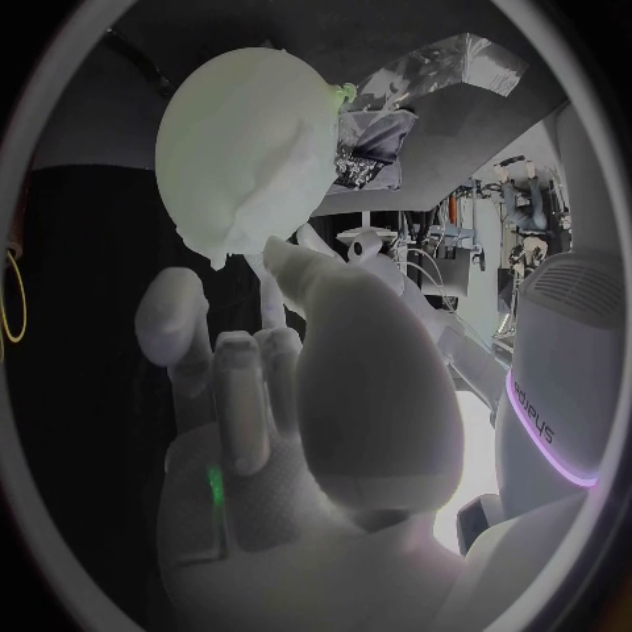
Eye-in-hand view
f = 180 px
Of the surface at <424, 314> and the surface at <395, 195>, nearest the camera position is the surface at <424, 314>.
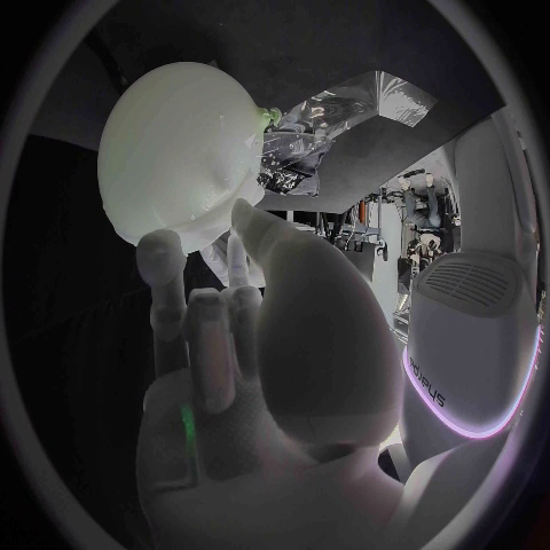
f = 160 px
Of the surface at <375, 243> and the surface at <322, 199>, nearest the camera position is the surface at <322, 199>.
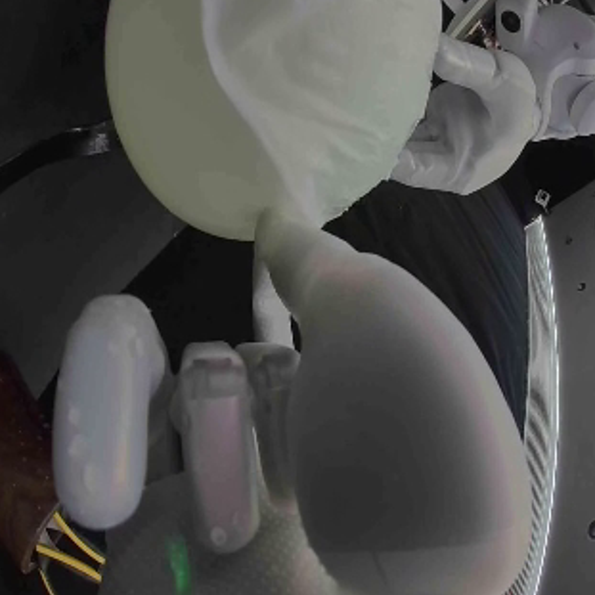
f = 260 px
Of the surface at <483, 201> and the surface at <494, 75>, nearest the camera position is the surface at <494, 75>.
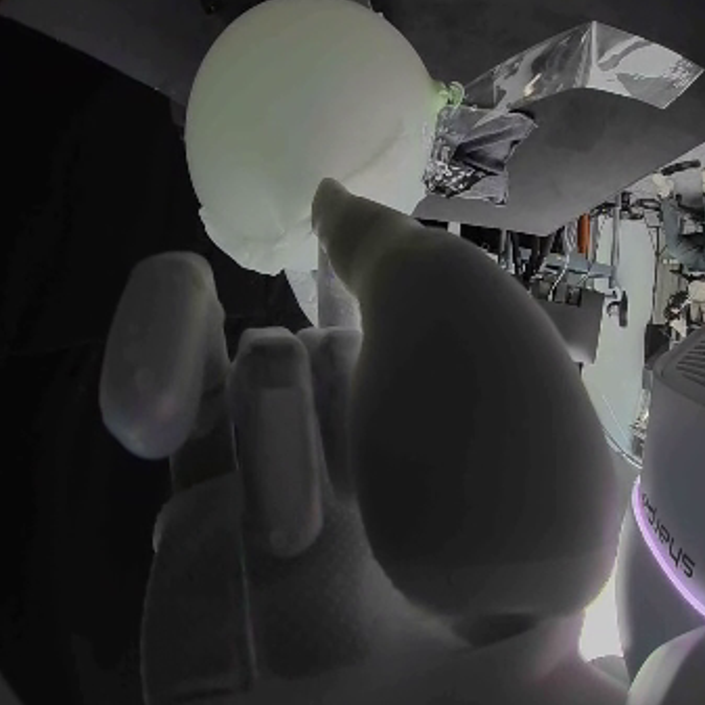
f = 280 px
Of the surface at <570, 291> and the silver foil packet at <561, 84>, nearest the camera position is the silver foil packet at <561, 84>.
